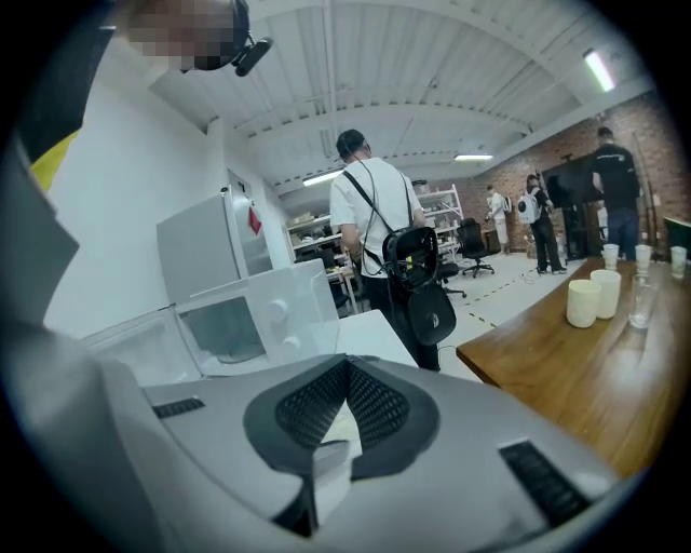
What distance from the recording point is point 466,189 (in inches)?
138.05

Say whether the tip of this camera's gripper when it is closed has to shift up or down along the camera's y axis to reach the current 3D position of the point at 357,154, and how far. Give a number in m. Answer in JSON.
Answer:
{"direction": "up", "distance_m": 0.691}

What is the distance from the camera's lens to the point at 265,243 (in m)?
1.08

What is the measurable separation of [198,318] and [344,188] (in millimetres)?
787

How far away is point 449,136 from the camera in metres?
2.43

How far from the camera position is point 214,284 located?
687 mm

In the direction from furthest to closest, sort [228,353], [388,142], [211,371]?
1. [388,142]
2. [228,353]
3. [211,371]

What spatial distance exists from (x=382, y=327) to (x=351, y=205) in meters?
0.55

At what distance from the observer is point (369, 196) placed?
708 millimetres

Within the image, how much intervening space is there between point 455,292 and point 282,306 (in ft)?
8.15

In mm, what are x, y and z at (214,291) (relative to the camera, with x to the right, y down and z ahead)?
(-311, 39, 321)

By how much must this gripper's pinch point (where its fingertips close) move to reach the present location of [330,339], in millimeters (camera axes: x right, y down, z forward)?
(-34, 118, 302)

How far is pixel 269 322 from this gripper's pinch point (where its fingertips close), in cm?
22.7

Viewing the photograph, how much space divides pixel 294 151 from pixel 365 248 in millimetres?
2639

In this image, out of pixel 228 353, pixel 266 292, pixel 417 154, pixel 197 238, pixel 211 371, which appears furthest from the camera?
pixel 417 154

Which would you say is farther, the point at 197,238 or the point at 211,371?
the point at 197,238

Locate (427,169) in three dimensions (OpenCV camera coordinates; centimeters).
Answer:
(199.4, -262.2, 339.1)

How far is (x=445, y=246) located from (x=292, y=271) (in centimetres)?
330.2

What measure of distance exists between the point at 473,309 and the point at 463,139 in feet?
12.04

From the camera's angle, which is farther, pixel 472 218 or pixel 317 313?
pixel 472 218

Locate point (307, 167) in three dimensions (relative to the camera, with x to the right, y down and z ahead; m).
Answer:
(-0.798, -2.158, 2.906)

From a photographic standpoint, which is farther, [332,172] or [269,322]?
[332,172]

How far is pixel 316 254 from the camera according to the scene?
295.1 centimetres

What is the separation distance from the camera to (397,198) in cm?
71.9

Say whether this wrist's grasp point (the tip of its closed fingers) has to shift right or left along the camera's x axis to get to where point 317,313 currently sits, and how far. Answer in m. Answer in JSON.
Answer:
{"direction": "left", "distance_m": 0.059}

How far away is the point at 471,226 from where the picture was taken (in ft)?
8.98

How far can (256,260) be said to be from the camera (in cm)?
85.1
